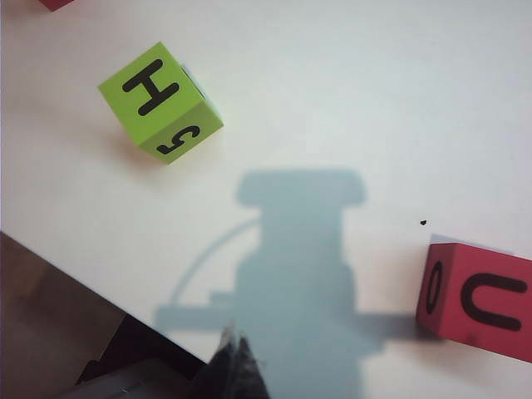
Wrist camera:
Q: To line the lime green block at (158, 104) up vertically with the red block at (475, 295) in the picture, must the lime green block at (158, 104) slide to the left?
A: No
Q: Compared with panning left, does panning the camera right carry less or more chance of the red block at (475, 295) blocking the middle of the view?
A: More
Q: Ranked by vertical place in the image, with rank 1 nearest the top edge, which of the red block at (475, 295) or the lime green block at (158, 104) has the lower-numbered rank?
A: The lime green block
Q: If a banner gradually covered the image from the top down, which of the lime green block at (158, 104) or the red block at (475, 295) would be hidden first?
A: The lime green block
